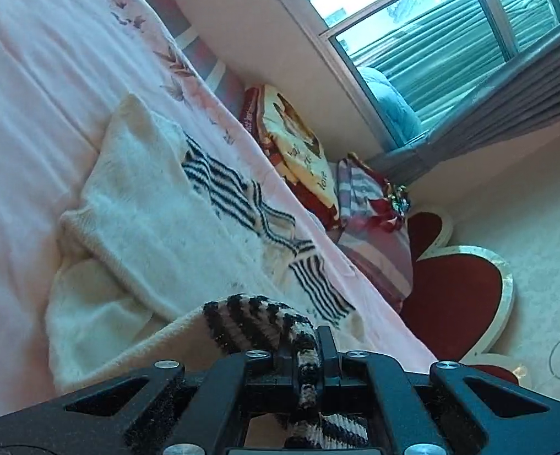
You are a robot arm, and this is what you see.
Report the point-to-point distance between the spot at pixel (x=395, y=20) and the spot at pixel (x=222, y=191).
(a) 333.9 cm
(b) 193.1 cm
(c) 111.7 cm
b
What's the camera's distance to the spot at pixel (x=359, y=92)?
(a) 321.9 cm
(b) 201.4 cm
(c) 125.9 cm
b
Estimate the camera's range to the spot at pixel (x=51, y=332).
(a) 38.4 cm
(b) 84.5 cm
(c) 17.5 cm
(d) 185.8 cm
c
